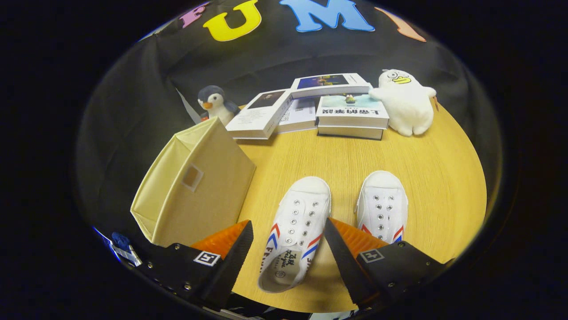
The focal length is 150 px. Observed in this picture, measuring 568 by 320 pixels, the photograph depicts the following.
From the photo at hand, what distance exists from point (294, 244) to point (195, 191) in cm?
17.8

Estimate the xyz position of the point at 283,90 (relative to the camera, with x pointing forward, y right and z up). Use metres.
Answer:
(0.503, -0.017, 0.337)

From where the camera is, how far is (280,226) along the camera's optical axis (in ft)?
0.66

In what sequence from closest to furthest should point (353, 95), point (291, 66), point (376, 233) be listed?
point (376, 233), point (353, 95), point (291, 66)

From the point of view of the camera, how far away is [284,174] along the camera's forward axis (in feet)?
1.09

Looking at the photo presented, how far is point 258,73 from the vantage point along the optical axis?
23.08 inches

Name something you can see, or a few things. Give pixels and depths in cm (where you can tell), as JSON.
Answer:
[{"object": "white toy duck", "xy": [406, 104]}, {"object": "round wooden table", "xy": [443, 178]}, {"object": "box", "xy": [195, 187], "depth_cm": 19.7}, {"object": "toy penguin", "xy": [215, 104], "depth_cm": 40.9}]

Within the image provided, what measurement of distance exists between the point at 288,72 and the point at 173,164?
649 mm

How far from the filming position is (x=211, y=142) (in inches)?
9.10

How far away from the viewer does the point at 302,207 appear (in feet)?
0.70

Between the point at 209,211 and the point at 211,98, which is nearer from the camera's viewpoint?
the point at 209,211

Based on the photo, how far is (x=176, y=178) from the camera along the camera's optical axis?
0.534 ft

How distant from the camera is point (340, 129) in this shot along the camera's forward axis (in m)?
0.33

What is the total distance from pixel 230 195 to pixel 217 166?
0.252ft

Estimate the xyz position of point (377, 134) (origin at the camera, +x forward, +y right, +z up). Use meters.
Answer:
(0.296, 0.214, 0.085)

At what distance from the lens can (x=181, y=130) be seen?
0.81m

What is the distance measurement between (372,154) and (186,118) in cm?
114.9

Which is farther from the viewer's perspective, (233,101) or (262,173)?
(233,101)
